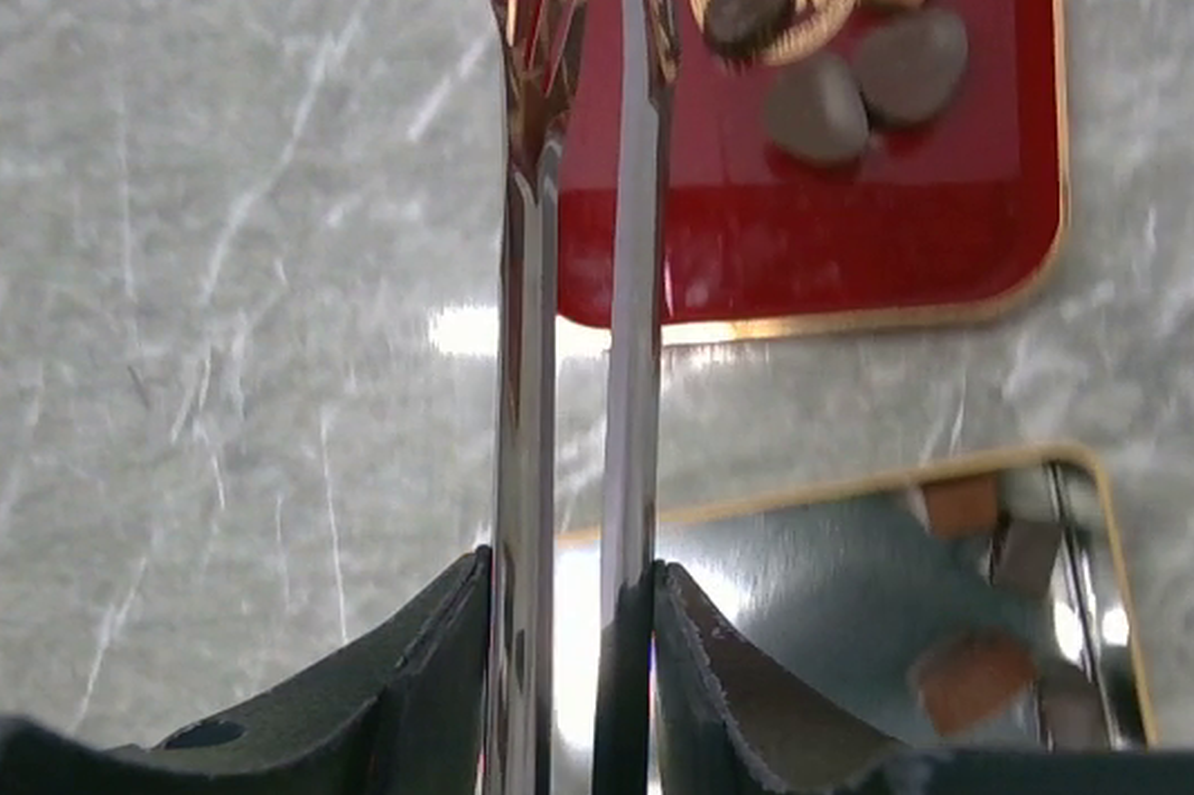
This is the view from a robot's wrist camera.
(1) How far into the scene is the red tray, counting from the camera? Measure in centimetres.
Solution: Roughly 28.4 cm.
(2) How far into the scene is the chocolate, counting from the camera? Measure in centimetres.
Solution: Roughly 26.5 cm.
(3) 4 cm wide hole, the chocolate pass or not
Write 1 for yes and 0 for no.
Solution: 1
